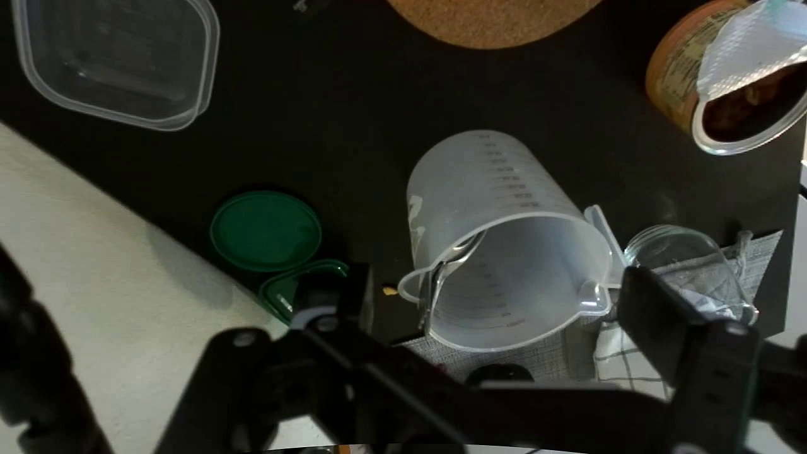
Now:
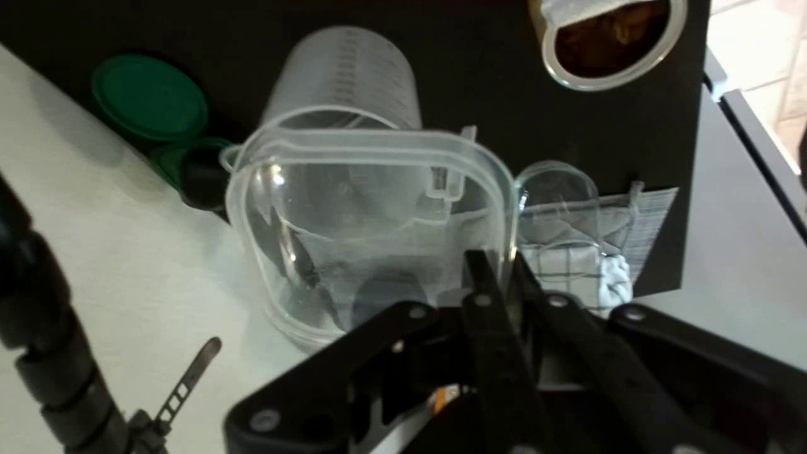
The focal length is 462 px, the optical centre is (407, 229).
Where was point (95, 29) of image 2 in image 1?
[222, 176]
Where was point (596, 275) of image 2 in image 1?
hidden
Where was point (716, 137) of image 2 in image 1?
hidden
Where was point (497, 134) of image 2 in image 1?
[605, 209]
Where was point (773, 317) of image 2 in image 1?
out of view
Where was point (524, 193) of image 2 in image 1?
[637, 262]
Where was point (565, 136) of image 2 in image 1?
[672, 199]
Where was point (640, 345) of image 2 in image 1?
on the gripper
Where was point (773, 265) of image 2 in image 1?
out of view
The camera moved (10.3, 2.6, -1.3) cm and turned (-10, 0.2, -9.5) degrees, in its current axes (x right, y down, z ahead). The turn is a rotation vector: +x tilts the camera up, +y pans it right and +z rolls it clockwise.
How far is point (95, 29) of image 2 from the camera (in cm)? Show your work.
In image 1: (222, 176)
Lens distortion: small
With the camera's turn undone = (222, 176) rotated by (10, -0.2, 9.5) degrees = (231, 60)
Disparity in x = 231 - 95 = 136 px
Pixels from centre = 231 - 407 = -176 px
Depth = (focal length * move right - pixels from centre * move ahead) / disparity = (462 * 10.3 - (-176) * (-1.3)) / 136 = (4758.6 - 228.8) / 136 = 4529.8 / 136 = 33.3 cm
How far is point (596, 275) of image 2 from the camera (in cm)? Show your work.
In image 1: hidden, so can't triangulate
Depth by eye ≈ 54.6 cm
